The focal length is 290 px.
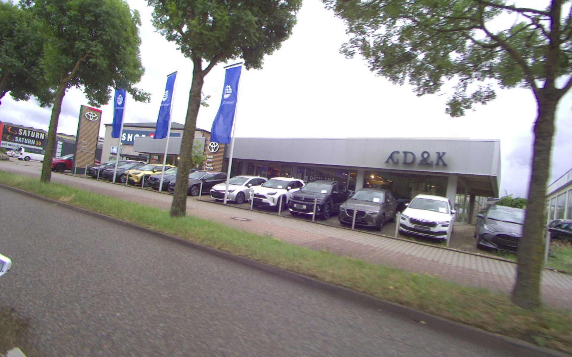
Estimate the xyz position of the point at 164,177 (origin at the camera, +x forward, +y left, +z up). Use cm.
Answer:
(1838, 768, 56)

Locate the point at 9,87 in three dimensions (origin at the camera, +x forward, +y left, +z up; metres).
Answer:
(15.98, 15.10, 5.18)

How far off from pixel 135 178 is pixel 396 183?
20084 millimetres

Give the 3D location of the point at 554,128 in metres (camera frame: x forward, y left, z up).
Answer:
(3.84, -3.50, 0.72)

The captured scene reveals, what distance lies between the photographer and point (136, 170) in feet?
67.0

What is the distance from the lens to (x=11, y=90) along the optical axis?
16.1m

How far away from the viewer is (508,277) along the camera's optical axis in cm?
672

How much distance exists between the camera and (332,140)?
17.5 metres

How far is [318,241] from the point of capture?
8137 millimetres

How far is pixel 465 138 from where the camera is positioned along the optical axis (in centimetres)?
1341

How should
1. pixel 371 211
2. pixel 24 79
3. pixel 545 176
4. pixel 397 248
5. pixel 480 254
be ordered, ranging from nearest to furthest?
pixel 545 176, pixel 397 248, pixel 480 254, pixel 371 211, pixel 24 79

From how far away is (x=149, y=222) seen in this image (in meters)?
7.11

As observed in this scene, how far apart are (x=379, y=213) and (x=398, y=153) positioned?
15.5 feet

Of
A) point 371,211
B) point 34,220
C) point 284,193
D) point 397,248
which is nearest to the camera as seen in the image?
point 34,220

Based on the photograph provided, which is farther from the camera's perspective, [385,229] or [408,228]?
[385,229]

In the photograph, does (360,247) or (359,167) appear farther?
(359,167)

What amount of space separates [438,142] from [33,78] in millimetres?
19927

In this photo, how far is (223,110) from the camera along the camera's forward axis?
15.3 meters

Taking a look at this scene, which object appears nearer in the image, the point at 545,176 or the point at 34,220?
the point at 545,176

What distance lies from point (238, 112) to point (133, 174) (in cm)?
934

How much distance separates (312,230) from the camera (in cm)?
995

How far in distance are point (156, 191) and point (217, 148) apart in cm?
719

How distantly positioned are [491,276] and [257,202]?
9.88 metres
